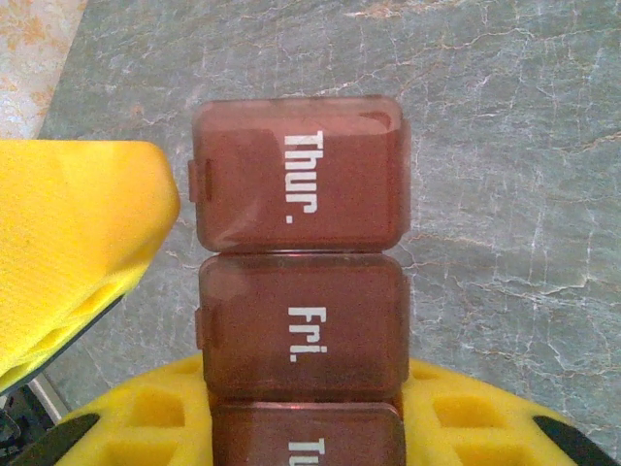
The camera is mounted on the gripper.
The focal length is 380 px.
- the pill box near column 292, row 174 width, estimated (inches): 1.1
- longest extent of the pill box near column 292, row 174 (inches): 1.6
